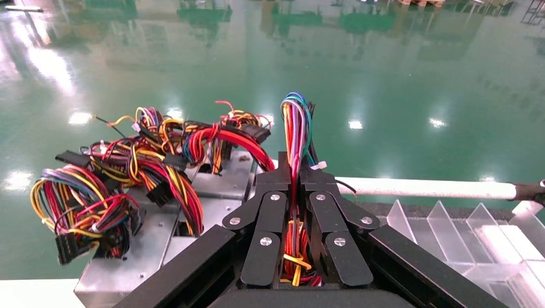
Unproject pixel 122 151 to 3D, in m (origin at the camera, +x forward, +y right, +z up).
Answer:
(0.297, -0.162, 0.006)

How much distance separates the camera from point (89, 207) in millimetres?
245

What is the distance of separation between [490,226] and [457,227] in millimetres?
47

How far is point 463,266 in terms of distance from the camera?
39.2cm

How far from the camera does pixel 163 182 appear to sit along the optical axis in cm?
28.5

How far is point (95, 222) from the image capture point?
0.799 ft

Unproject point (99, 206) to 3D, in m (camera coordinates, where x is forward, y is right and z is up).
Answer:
(0.250, -0.158, -0.044)

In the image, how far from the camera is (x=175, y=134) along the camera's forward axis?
0.983 feet

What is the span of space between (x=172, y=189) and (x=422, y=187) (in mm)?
397

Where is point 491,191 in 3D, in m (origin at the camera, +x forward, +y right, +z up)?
(0.469, 0.366, -0.058)

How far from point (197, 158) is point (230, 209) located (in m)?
0.067

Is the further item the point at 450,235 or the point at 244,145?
the point at 450,235

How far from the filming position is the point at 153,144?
0.296 meters

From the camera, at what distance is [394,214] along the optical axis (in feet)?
1.545

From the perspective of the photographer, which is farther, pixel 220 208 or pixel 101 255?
pixel 220 208

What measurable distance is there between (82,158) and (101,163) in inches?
0.88

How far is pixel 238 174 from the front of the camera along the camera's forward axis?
343 mm

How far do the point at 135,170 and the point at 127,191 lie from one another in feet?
0.130

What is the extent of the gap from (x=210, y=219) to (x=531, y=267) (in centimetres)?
45.0

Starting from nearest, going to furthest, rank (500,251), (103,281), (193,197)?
(103,281) < (193,197) < (500,251)

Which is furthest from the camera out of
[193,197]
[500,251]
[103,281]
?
[500,251]

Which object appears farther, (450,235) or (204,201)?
(450,235)

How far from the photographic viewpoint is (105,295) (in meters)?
0.232
